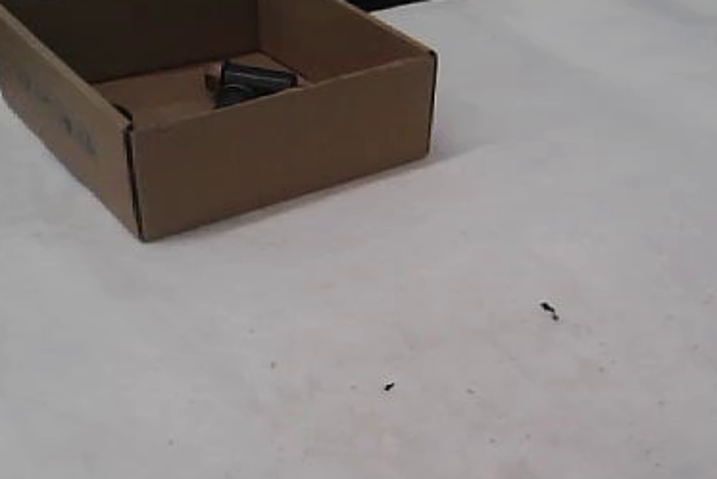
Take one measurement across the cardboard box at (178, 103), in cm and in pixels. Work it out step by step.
True span ≈ 18.5 cm
Edges: (29, 124), (434, 68)
Span in the image = √((434 − 29)² + (124 − 68)²) = 409 px
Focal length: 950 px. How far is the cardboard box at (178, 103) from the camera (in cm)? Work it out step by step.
Depth = focal length × true span ÷ span in the image = 950 × 18.5 ÷ 409 = 43.0 cm
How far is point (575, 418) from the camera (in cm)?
31.7
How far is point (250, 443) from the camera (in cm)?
29.8
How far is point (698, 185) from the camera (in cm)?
45.2
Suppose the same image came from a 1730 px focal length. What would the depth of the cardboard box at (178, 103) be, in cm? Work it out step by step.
Depth = focal length × true span ÷ span in the image = 1730 × 18.5 ÷ 409 = 78.3 cm
